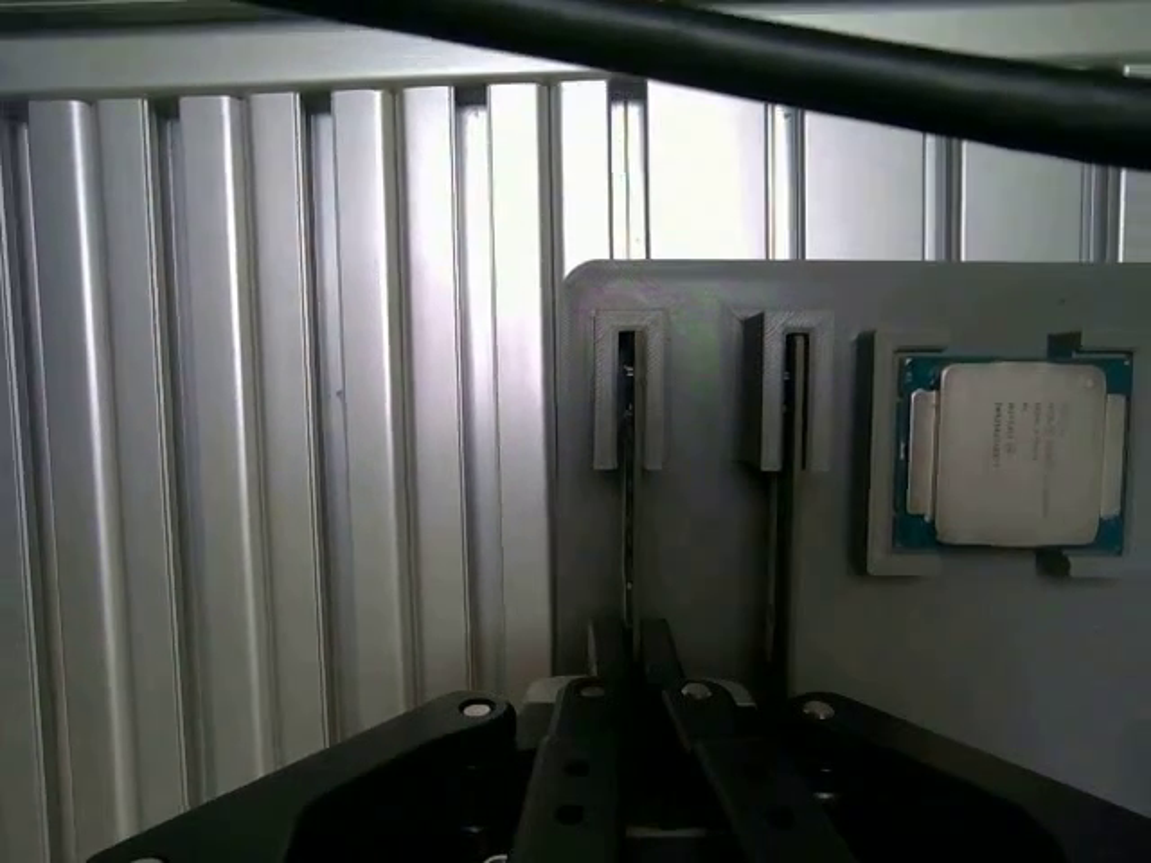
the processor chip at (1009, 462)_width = 5 cm
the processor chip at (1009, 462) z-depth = 16 cm
